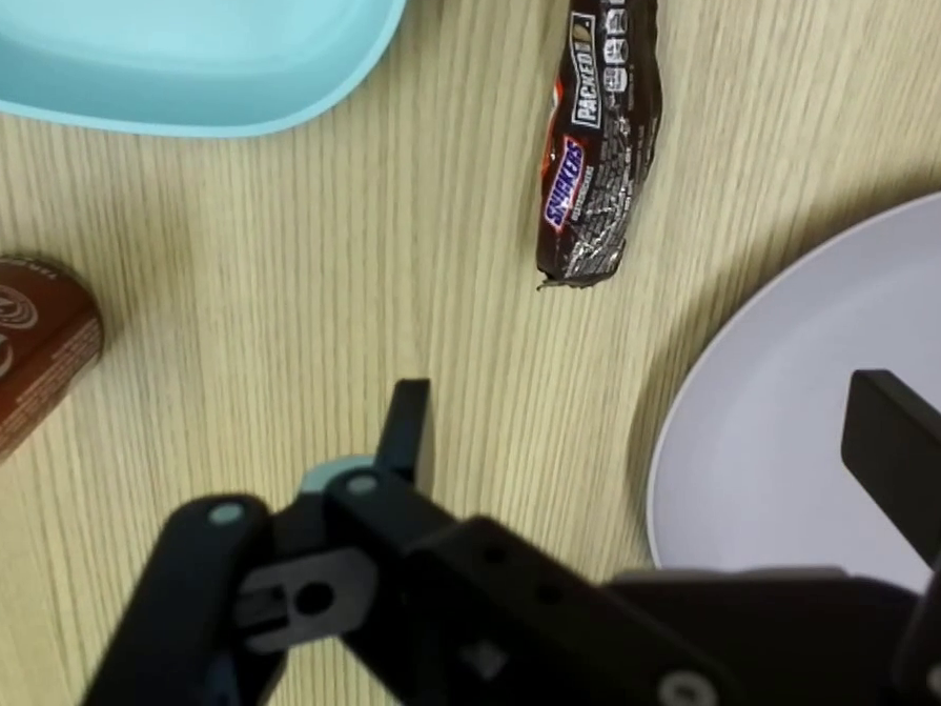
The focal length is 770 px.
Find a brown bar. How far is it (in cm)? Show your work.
Pixel: (610, 127)
Edges: (551, 109), (659, 127)
Span in pixels = sqrt((659 - 551)^2 + (127 - 109)^2) = 109 px
Real span ≈ 3.7 cm
Distance from the camera = focal length * real span / span in pixels = 770 * 3.7 / 109 = 26.1 cm
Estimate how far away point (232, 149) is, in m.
0.28
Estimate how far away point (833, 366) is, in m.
0.31
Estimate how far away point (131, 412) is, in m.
0.32
